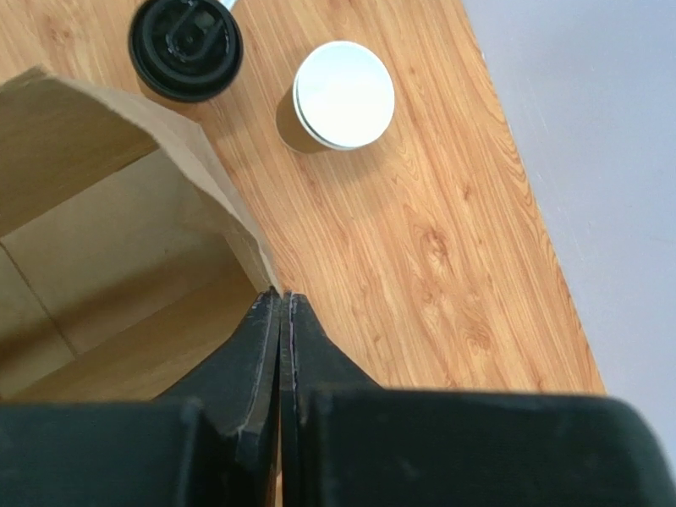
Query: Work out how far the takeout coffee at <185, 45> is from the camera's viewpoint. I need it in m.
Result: Roughly 0.401 m from the viewpoint.
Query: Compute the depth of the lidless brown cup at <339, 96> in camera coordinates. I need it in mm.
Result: Depth: 454 mm.
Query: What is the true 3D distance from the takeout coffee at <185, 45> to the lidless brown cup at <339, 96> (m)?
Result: I get 0.131 m.
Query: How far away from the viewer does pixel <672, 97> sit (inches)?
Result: It's 19.5 in away.
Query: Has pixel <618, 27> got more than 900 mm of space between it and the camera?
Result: No
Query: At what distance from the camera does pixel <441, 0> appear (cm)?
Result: Around 62.5 cm.
